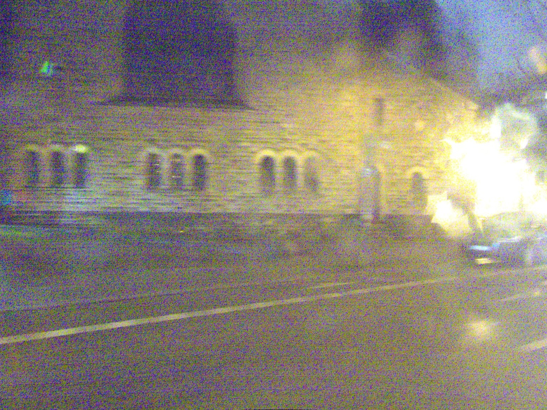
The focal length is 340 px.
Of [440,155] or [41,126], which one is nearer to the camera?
[41,126]

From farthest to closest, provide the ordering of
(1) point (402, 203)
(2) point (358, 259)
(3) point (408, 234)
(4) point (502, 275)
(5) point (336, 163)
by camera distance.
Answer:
1. (1) point (402, 203)
2. (5) point (336, 163)
3. (3) point (408, 234)
4. (2) point (358, 259)
5. (4) point (502, 275)

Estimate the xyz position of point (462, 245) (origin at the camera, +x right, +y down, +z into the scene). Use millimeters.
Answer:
(5825, 1190, 10257)

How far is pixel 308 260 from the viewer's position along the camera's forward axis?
9.61 m

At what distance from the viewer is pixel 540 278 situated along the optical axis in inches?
297

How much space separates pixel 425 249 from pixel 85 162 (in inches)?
597

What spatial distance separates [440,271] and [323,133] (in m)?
9.35

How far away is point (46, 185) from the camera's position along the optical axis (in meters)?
15.4

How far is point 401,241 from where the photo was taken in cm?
1500

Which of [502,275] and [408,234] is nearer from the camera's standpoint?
[502,275]

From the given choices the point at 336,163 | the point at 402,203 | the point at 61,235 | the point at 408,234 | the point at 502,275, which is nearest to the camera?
the point at 502,275

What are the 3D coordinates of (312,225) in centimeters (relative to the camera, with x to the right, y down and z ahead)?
(164, 83, 1418)

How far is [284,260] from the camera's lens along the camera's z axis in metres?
9.55

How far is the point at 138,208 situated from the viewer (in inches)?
613

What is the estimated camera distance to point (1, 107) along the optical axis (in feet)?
49.8

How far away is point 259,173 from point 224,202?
2.12m

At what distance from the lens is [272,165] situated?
53.6ft

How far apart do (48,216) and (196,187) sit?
6.60 m

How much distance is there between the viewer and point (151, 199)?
15.6 m

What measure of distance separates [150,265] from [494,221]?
971 cm

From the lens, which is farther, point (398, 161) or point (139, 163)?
point (398, 161)

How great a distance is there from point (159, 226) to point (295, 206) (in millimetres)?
6360

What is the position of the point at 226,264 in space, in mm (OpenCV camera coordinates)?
(-1220, 1484, 8698)
